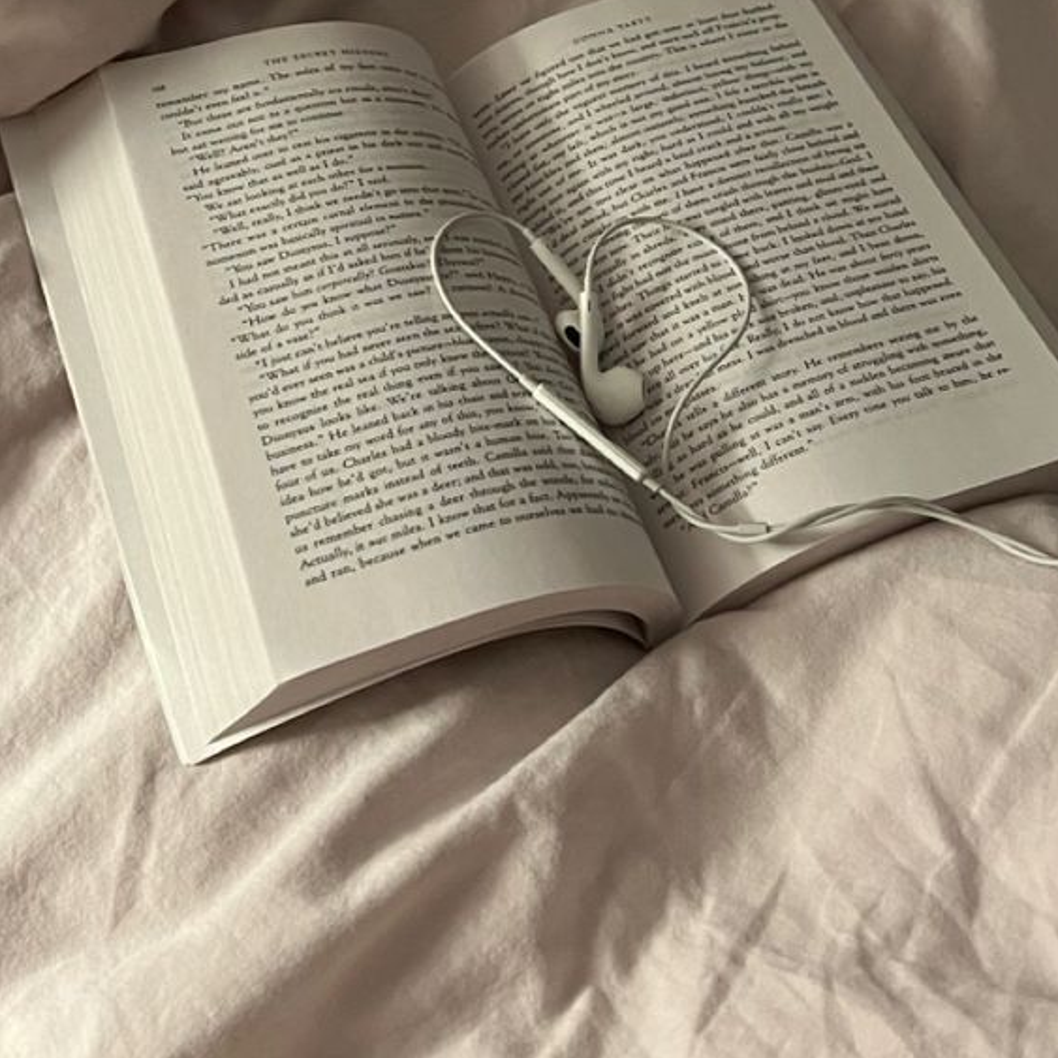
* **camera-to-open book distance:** 68.8 cm
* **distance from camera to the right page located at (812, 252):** 74.9 cm
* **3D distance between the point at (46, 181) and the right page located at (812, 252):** 21.3 cm
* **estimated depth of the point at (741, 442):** 71.1 cm
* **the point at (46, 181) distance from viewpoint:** 75.4 cm
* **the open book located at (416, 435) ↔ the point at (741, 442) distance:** 8.7 cm
